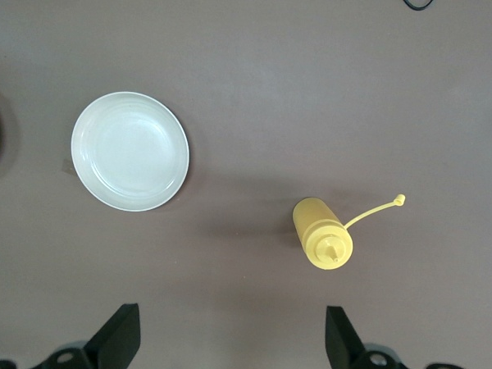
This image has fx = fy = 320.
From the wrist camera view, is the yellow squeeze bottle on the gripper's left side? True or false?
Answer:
false
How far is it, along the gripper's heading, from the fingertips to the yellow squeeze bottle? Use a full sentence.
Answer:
The approach-axis offset between the TCP and the yellow squeeze bottle is 23.6 centimetres.
